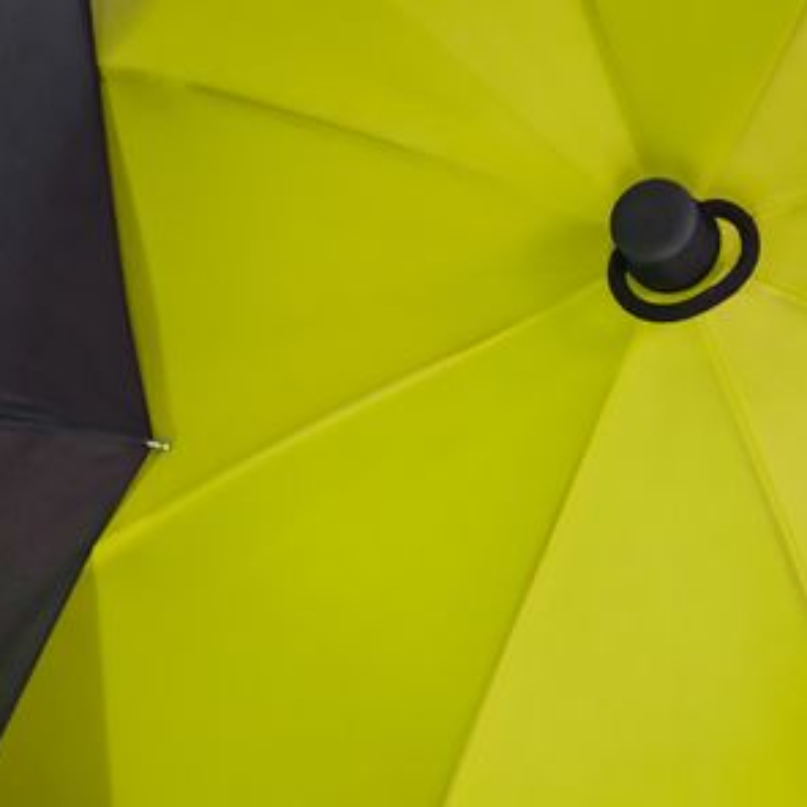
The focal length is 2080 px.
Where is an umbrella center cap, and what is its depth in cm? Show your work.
Pixel: (674, 249)
Opposite edges: (614, 246), (756, 254)
Size in pixels = sqrt((756 - 614)^2 + (254 - 246)^2) = 142 px
Physical size: about 6.0 cm
Distance = focal length * physical size / size in pixels = 2080 * 6.0 / 142 = 87.9 cm
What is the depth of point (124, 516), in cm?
99.3
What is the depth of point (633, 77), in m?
0.934
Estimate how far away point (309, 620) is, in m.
0.963
